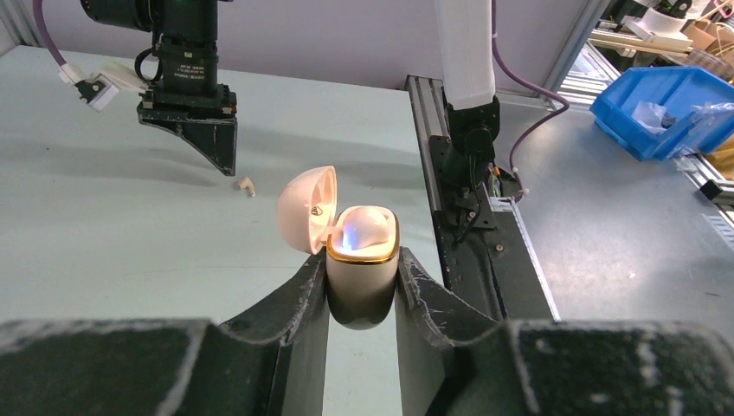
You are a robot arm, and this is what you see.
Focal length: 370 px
1. 3 centimeters: is the off-white earbud at (365, 221) wider than that? Yes or no?
No
2. Seen from the camera, which is farther off, the blue bin at (679, 87) or the off-white earbud at (365, 221)? Reply in plain English.
Of the blue bin at (679, 87) and the off-white earbud at (365, 221), the one sitting further away is the blue bin.
3. Estimate, in the real 3D scene, the distance from the blue bin at (679, 87) to the off-white earbud at (365, 221). No need to be exact. Reply in plain English.
The 3D distance between the blue bin at (679, 87) and the off-white earbud at (365, 221) comes to 97 centimeters.
